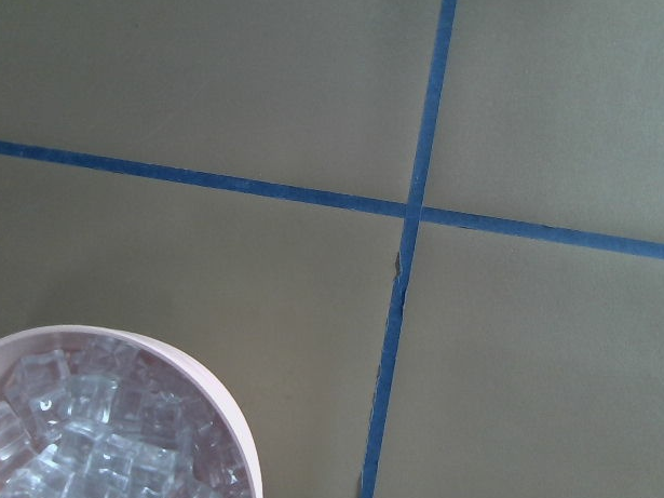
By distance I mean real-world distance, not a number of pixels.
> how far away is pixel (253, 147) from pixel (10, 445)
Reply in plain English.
distance from pixel (10, 445) to pixel (253, 147) is roughly 0.241m
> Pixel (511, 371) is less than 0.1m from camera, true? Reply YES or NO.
NO
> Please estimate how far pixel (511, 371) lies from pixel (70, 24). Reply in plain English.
A string stretched from pixel (511, 371) to pixel (70, 24) would measure 0.400m.
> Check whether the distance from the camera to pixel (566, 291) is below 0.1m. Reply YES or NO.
NO
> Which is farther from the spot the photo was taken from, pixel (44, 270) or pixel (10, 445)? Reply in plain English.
Looking at pixel (44, 270) and pixel (10, 445), the one further back is pixel (44, 270).
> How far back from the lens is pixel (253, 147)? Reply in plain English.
The distance between the lens and pixel (253, 147) is 0.352m.
